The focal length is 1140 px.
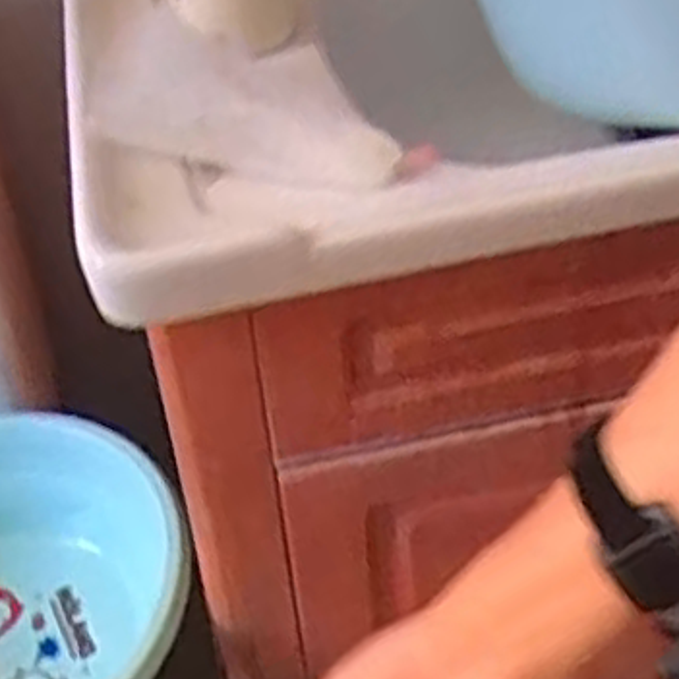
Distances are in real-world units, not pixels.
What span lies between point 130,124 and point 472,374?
9.13 inches

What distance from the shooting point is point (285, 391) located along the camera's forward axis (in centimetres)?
61.1

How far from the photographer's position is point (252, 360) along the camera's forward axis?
59.0cm

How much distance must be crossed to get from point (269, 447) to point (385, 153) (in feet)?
0.575

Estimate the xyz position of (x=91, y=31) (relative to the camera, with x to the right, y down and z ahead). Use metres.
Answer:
(-0.144, -0.178, 0.642)

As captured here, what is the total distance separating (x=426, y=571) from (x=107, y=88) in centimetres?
35.4

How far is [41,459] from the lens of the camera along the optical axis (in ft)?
2.900

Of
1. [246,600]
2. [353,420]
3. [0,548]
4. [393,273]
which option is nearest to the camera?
[393,273]

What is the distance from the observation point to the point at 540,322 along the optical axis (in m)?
0.620

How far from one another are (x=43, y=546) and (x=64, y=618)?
0.058 meters

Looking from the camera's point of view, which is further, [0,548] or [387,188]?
[0,548]

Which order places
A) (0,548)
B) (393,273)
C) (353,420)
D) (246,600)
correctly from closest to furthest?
(393,273)
(353,420)
(246,600)
(0,548)

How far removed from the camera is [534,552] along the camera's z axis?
1.549ft

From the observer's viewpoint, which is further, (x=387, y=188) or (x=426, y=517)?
(x=426, y=517)

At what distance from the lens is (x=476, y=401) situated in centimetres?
65.1

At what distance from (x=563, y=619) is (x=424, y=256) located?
182 mm

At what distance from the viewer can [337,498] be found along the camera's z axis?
67.4 centimetres

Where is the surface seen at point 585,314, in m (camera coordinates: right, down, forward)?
(0.134, -0.014, 0.624)

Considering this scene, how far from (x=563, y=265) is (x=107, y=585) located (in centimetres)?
44.3

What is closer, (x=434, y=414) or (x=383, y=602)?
(x=434, y=414)

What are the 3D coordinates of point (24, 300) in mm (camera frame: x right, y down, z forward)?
(-246, -31, 888)

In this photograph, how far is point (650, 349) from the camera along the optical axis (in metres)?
0.646

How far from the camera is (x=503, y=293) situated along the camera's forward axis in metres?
0.597
